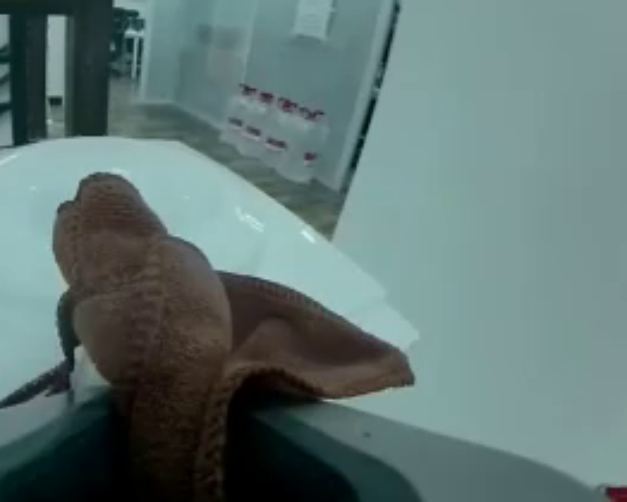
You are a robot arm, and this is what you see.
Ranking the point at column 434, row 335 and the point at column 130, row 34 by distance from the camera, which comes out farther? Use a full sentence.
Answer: Of the point at column 434, row 335 and the point at column 130, row 34, the one sitting further away is the point at column 130, row 34.
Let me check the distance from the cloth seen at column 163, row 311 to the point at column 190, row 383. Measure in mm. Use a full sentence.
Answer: The Euclidean distance from the cloth seen at column 163, row 311 to the point at column 190, row 383 measures 20 millimeters.
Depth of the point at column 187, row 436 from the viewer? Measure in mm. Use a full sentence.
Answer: The camera sees the point at column 187, row 436 at a depth of 84 millimeters.
